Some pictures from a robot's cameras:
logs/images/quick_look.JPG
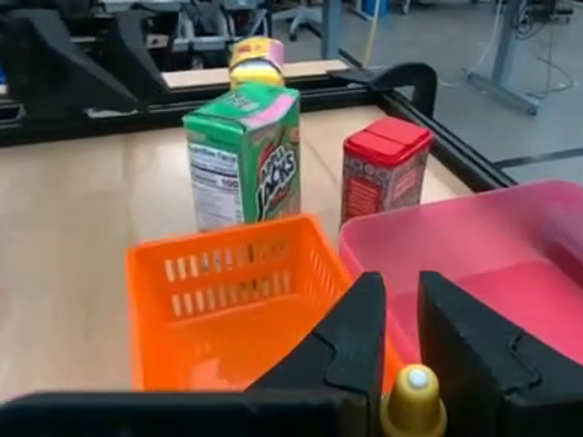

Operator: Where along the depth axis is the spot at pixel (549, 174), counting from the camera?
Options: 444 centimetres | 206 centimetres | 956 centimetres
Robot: 206 centimetres
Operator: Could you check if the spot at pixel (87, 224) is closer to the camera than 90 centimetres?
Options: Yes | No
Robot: Yes
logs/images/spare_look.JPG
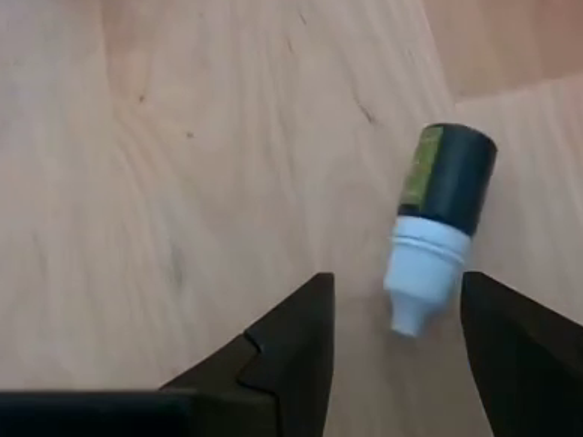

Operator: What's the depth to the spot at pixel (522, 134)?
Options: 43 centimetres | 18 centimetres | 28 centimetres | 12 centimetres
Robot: 12 centimetres
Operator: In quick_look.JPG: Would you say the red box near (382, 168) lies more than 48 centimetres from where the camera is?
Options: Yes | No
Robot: No
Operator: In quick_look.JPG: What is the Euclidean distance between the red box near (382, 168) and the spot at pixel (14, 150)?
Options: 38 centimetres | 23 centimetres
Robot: 38 centimetres
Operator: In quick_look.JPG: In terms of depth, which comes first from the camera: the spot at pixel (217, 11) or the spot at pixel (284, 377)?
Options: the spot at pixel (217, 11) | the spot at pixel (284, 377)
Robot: the spot at pixel (284, 377)
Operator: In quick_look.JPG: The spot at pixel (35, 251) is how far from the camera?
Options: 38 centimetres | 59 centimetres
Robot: 38 centimetres
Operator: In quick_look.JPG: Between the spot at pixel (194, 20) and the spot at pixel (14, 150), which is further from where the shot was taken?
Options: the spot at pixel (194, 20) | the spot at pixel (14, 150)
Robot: the spot at pixel (194, 20)
